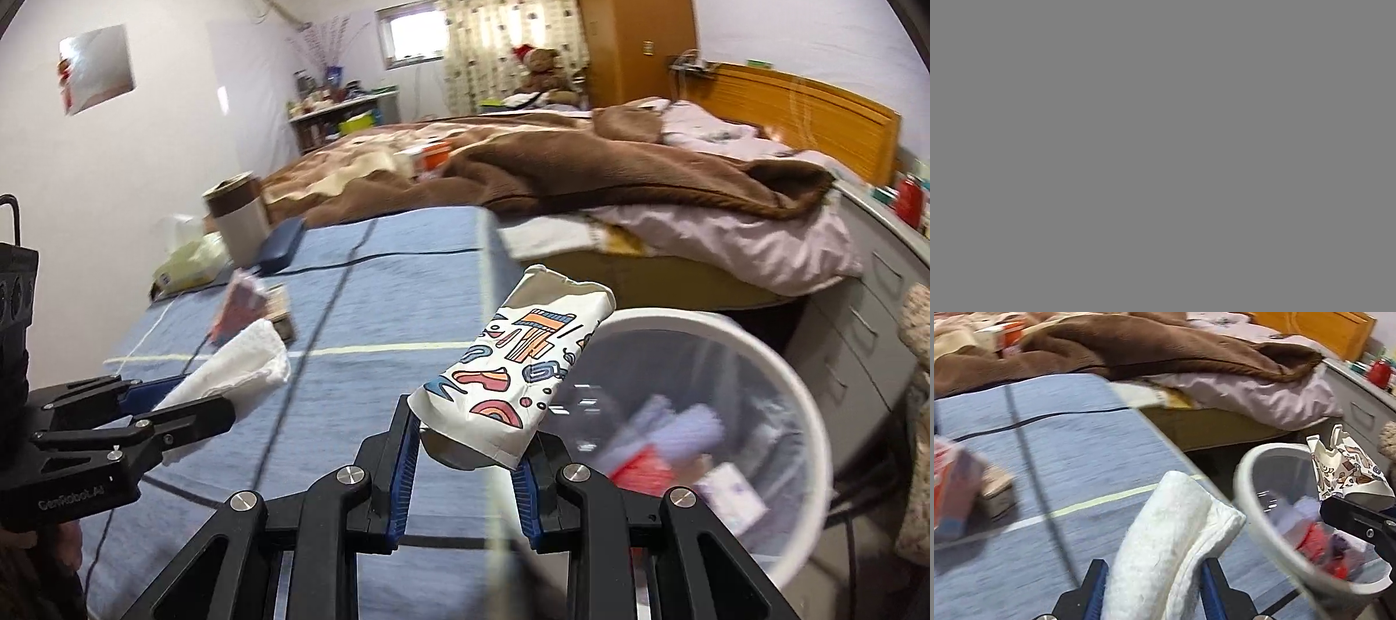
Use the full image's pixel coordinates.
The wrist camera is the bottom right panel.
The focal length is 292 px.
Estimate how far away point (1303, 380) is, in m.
0.829
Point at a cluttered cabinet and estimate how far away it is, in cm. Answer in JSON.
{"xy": [1389, 389], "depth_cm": 68.5}
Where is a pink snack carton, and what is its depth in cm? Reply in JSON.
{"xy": [944, 488], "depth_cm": 16.7}
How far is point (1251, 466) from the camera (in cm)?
31.4
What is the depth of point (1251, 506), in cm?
26.6
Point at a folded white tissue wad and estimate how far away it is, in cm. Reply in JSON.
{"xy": [1162, 573], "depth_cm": 10.2}
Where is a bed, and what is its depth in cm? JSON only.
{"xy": [1158, 351], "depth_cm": 66.4}
